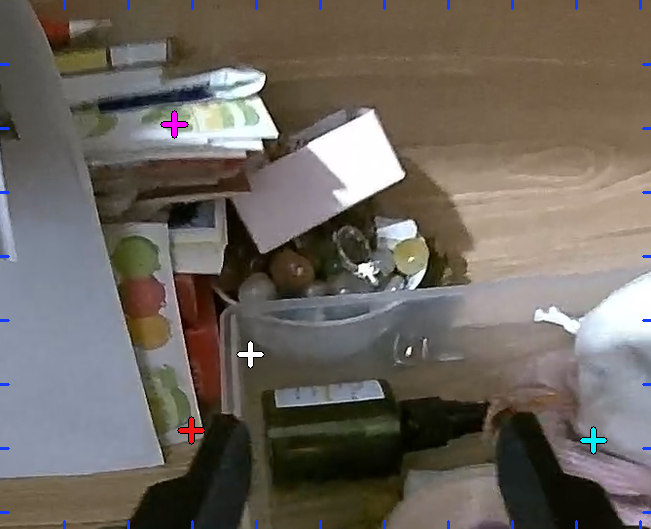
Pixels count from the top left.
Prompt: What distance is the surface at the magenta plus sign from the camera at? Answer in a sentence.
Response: The picture puts the surface at the magenta plus sign at a depth of 20.3 centimetres.

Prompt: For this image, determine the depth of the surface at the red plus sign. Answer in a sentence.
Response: The distance from the camera to the surface at the red plus sign is 25.9 centimetres.

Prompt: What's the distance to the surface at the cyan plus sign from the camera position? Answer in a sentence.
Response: The camera is separated from the surface at the cyan plus sign by 16.0 centimetres.

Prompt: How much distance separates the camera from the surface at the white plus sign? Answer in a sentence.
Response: The surface at the white plus sign has a depth from the camera of 23.2 centimetres.

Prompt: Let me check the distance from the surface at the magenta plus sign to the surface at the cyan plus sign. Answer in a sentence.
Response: In the real scene, the surface at the magenta plus sign and the surface at the cyan plus sign are separated by 17.3 centimetres, point to point.

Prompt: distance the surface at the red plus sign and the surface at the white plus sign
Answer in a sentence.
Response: The direct distance between the surface at the red plus sign and the surface at the white plus sign works out to 5.8 centimetres.

